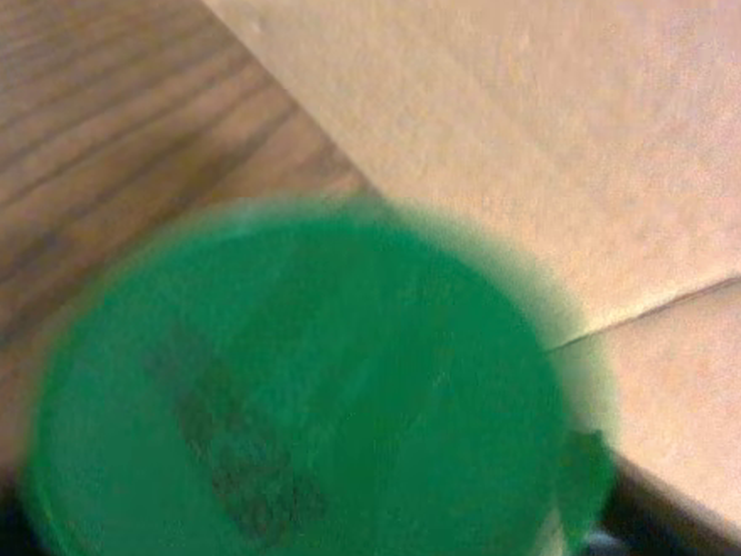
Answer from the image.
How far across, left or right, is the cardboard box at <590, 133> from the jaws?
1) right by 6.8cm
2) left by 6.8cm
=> 1
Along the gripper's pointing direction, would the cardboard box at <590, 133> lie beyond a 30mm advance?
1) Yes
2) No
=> 1
